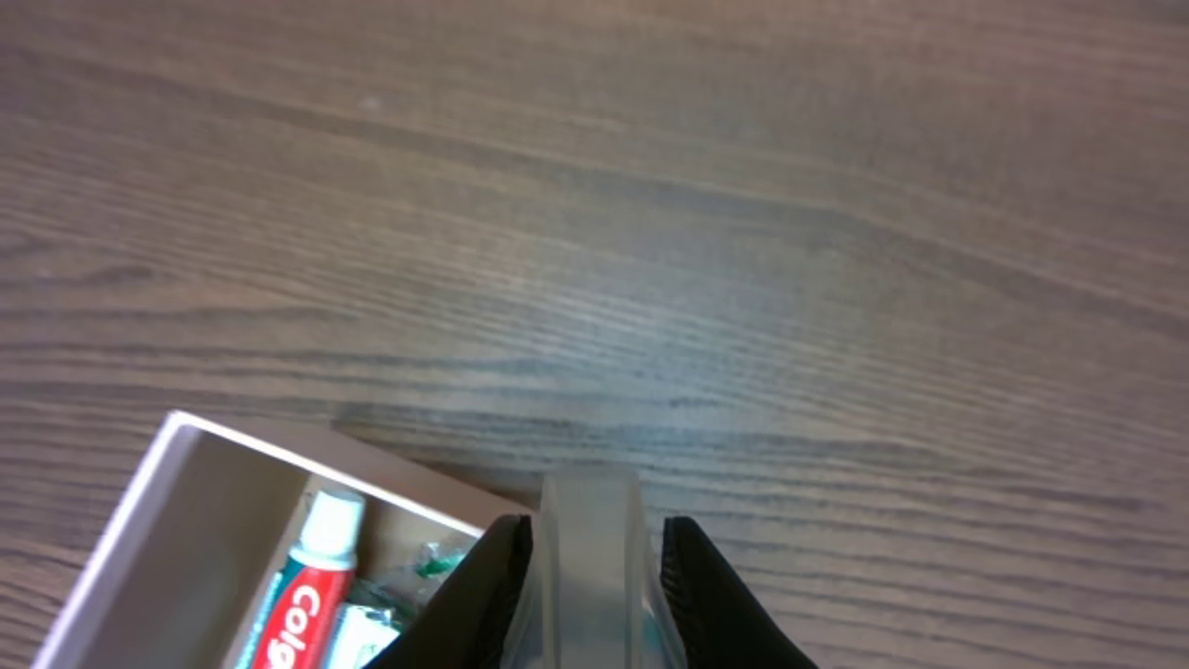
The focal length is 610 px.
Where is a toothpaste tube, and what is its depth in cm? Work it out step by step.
Pixel: (307, 588)
Endpoints: (278, 573), (340, 599)
Apparent span = sqrt((340 - 278)**2 + (599 - 573)**2) = 67 px
Actual span ~ 2.2 cm
Distance = focal length * actual span / apparent span = 610 * 2.2 / 67 = 20.0 cm
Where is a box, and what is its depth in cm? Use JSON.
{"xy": [168, 595], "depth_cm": 17.8}
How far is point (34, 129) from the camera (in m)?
0.279
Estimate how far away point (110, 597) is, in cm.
15.3
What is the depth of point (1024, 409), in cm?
26.8
